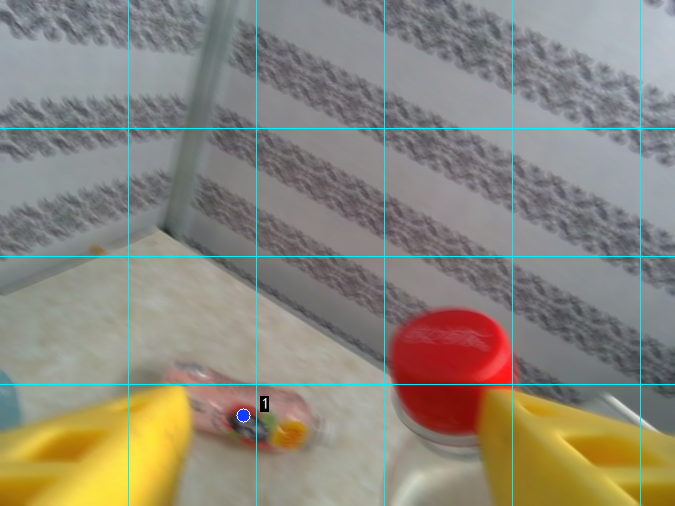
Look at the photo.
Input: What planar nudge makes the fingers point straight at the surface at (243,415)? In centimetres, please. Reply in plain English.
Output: 9.7 cm left and 28.0 cm down to line up with the surface at (243,415).
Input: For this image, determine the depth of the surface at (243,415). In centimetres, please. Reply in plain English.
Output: Its depth is about 44.8 cm.
